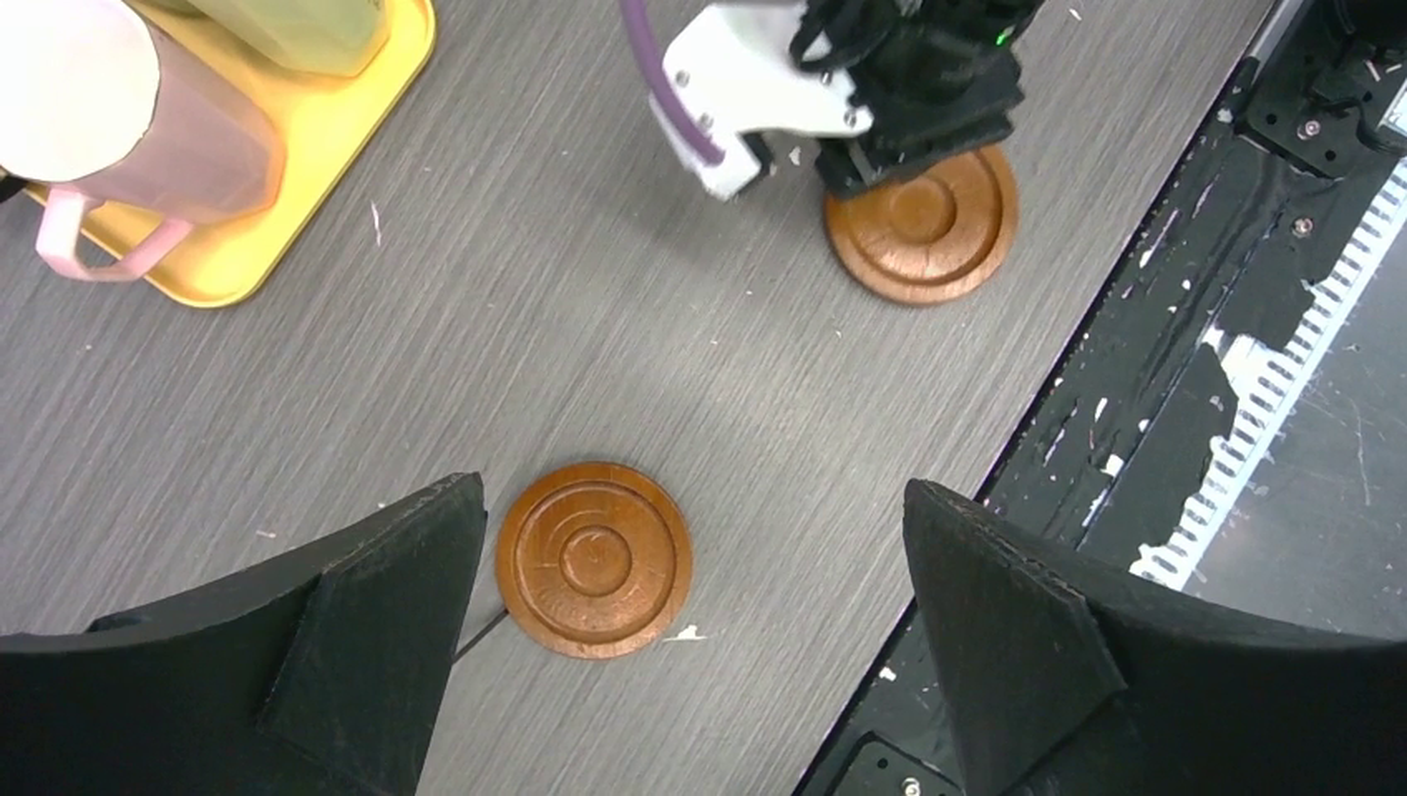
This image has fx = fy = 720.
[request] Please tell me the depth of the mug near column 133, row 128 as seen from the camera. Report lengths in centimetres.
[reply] The mug near column 133, row 128 has a depth from the camera of 29.3 cm.
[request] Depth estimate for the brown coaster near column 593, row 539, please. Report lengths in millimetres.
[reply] Along the camera's viewing axis, the brown coaster near column 593, row 539 is 402 mm out.
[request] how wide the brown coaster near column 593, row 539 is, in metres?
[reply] The estimated width of the brown coaster near column 593, row 539 is 0.108 m.
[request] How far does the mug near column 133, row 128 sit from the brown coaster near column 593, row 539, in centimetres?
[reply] As the crow flies, the brown coaster near column 593, row 539 to the mug near column 133, row 128 is 28.0 cm.
